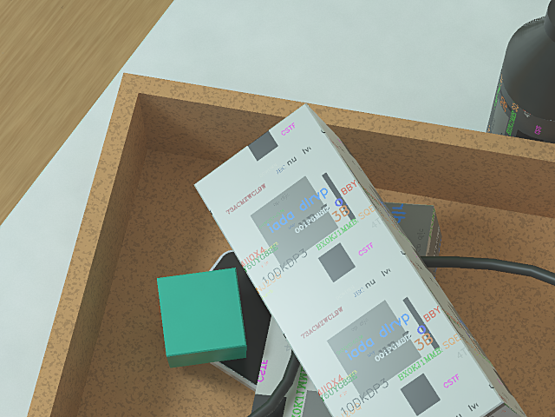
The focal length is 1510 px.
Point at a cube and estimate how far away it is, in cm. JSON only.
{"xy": [202, 317], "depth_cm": 88.0}
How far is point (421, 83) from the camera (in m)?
1.02
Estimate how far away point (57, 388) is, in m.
0.85
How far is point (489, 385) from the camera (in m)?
0.76
